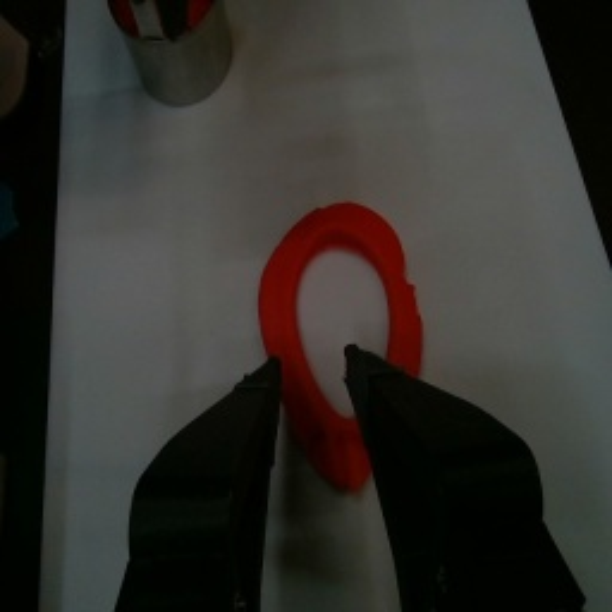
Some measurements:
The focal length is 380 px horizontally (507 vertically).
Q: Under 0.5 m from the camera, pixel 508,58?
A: yes
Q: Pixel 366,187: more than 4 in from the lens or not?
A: yes
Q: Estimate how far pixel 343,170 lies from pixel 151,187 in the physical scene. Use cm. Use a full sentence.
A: Taking depth into account, pixel 151,187 and pixel 343,170 are 10.4 cm apart.
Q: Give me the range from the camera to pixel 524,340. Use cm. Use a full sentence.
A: The z-distance from the camera to pixel 524,340 is 17.8 cm.
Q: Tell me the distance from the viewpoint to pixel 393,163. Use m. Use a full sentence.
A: The distance from the camera to pixel 393,163 is 0.202 m.
